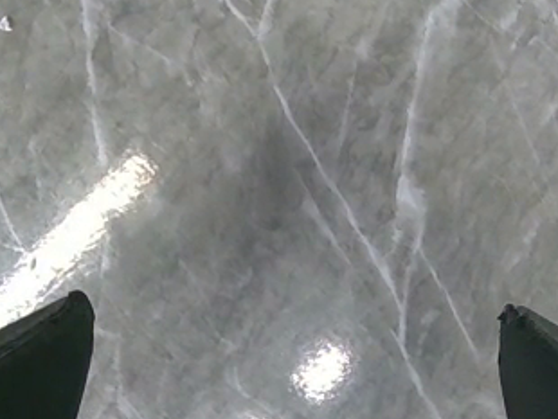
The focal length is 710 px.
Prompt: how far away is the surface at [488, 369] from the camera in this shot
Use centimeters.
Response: 32 cm.

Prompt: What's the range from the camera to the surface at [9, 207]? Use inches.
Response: 11 in.

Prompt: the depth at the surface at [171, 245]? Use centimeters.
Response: 30 cm.

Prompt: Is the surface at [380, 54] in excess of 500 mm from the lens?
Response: No.

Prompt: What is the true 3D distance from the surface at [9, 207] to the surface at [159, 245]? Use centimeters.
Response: 6 cm.

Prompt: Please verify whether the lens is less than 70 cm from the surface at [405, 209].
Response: Yes.

